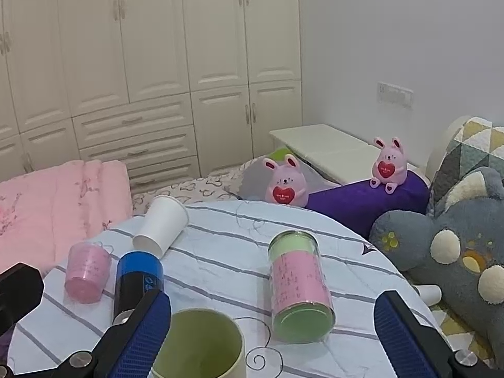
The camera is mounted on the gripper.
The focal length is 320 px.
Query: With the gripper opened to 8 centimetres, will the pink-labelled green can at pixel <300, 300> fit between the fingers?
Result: yes
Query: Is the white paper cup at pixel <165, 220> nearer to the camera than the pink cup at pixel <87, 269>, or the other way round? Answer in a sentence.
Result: Looking at the pink cup at pixel <87, 269> and the white paper cup at pixel <165, 220>, the camera sits closer to the pink cup.
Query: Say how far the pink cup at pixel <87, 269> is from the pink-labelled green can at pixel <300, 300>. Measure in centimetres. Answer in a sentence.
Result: Taking depth into account, the pink cup at pixel <87, 269> and the pink-labelled green can at pixel <300, 300> are 29 centimetres apart.
